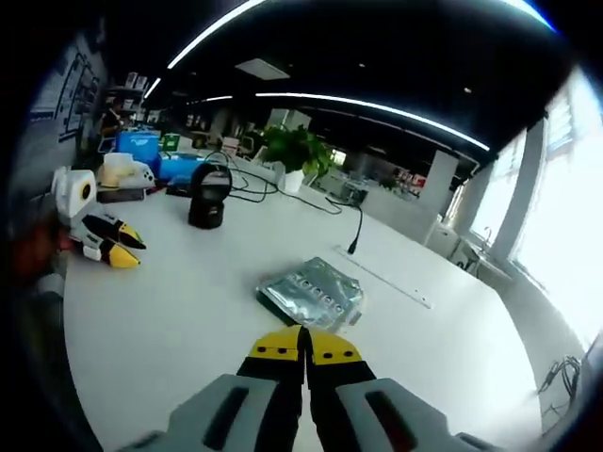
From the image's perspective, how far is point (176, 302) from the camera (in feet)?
0.644

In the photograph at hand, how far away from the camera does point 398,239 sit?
32.50 inches

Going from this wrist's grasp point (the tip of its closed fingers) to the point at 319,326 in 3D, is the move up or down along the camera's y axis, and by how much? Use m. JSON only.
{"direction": "down", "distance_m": 0.070}

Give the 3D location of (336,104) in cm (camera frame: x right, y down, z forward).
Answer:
(58.4, -308.2, 412.7)

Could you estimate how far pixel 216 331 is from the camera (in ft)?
0.616

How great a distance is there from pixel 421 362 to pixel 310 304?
0.203 m

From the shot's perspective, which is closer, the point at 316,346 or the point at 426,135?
the point at 316,346

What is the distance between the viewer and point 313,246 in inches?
19.11

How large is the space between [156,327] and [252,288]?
6.10 inches

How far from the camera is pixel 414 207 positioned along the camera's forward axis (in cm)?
102.1

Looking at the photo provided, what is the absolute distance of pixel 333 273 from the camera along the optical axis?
1.169ft

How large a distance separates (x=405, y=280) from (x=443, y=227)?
8.378 feet

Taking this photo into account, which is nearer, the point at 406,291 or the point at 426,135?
the point at 406,291

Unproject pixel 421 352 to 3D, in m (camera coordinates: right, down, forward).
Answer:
(0.177, 0.197, 0.245)

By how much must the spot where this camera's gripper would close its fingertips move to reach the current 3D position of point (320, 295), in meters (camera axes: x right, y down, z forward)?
(0.001, 0.042, 0.168)

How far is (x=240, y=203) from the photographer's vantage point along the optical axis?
58.3 centimetres

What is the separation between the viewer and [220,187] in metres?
0.378

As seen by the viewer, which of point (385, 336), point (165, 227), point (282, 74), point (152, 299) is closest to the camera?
point (152, 299)

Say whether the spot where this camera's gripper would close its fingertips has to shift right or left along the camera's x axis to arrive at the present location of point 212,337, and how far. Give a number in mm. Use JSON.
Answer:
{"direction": "left", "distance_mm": 123}

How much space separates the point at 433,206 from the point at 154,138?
525.9cm

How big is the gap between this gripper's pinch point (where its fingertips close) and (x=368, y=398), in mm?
83

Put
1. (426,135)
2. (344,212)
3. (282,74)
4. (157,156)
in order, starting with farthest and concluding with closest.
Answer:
(426,135), (282,74), (344,212), (157,156)

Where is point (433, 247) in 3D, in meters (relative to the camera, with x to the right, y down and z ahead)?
(1.716, 0.219, 2.458)

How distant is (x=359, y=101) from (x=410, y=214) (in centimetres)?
335.6

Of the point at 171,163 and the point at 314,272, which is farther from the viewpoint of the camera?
the point at 171,163

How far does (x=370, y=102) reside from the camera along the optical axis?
320.3cm

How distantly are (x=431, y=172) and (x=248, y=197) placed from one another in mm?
4932
